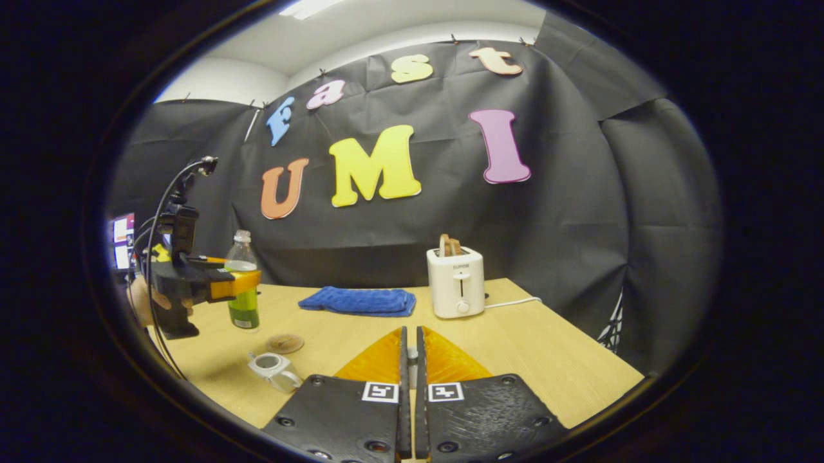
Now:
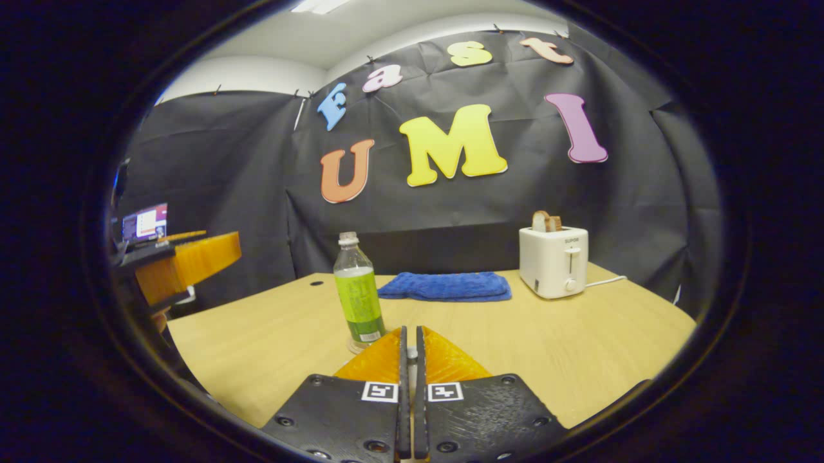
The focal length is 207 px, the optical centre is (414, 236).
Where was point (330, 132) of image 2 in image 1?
[273, 148]
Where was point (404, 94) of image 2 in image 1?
[340, 113]
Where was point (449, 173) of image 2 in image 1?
[368, 195]
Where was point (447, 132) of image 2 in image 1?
[369, 154]
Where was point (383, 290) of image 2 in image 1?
[303, 302]
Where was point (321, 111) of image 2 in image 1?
[269, 125]
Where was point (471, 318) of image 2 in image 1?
[367, 332]
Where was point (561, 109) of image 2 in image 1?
[484, 127]
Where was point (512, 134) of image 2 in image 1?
[430, 156]
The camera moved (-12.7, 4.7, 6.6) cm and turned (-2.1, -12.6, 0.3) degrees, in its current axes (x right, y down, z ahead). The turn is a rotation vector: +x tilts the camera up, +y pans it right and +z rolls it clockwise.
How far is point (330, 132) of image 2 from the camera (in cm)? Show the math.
In image 1: (273, 148)
Lens distortion: too large to triangulate
Depth ≈ 91.0 cm
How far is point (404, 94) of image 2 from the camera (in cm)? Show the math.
In image 1: (340, 113)
Lens distortion: too large to triangulate
Depth ≈ 70.9 cm
